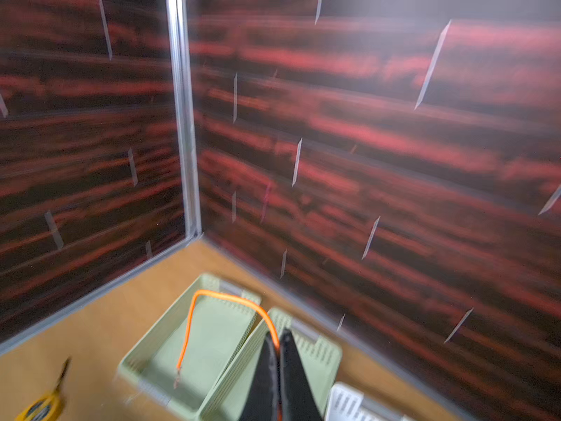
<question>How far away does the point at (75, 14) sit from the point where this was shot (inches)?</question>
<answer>20.1 in.</answer>
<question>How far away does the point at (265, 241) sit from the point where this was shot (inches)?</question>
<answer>31.5 in.</answer>
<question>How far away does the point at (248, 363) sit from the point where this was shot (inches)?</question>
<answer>23.9 in.</answer>
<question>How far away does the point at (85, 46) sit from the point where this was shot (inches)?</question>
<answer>21.4 in.</answer>
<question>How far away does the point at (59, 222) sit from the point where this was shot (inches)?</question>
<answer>24.7 in.</answer>
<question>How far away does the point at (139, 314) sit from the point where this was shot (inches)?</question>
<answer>27.1 in.</answer>
